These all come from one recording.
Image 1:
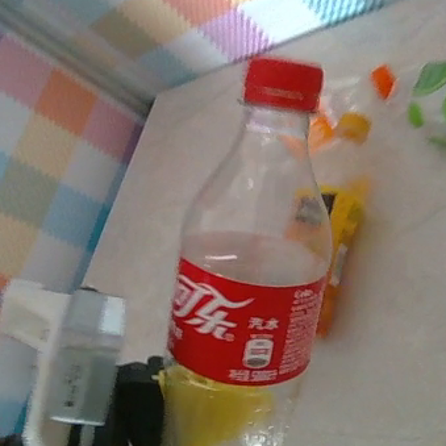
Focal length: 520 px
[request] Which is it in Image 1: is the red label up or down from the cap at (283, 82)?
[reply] Down
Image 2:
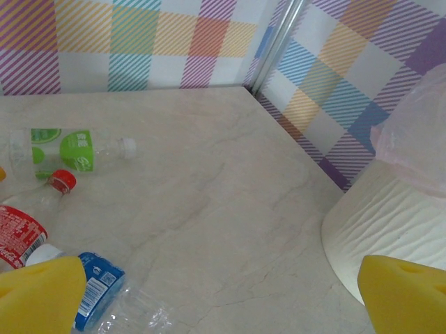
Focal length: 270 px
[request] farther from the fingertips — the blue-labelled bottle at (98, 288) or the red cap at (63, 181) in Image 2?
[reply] The red cap
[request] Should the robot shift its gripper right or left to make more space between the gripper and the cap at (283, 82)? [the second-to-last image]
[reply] Left
